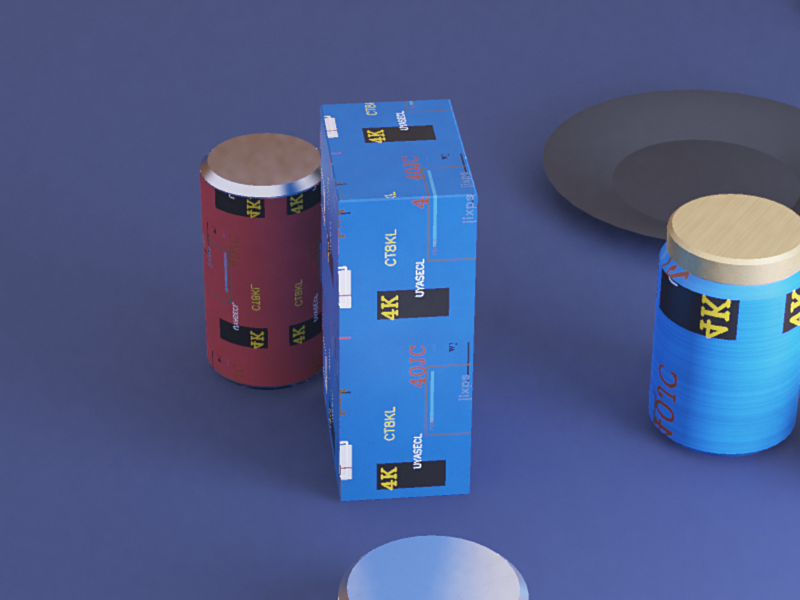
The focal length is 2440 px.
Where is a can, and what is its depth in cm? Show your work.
Location: (263, 260)
Edges: (259, 133), (263, 389)
Span in pixels = √((263 - 259)² + (389 - 133)²) = 256 px
Real span ≈ 13.4 cm
Distance from the camera = focal length · real span / span in pixels = 2440 · 13.4 / 256 = 127.7 cm
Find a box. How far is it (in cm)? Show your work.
Location: (397, 298)
Edges: (397, 102), (402, 497)
Span in pixels = √((402 - 397)² + (497 - 102)²) = 395 px
Real span ≈ 19.4 cm
Distance from the camera = focal length · real span / span in pixels = 2440 · 19.4 / 395 = 119.8 cm
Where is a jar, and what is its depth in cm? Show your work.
Location: (727, 326)
Edges: (719, 455), (738, 194)
Span in pixels = √((738 - 719)² + (455 - 194)²) = 262 px
Real span ≈ 13.2 cm
Distance from the camera = focal length · real span / span in pixels = 2440 · 13.2 / 262 = 122.9 cm
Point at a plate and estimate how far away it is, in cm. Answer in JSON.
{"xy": [674, 155], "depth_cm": 150.9}
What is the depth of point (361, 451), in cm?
118.7
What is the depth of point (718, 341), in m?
1.20
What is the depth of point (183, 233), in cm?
143.0
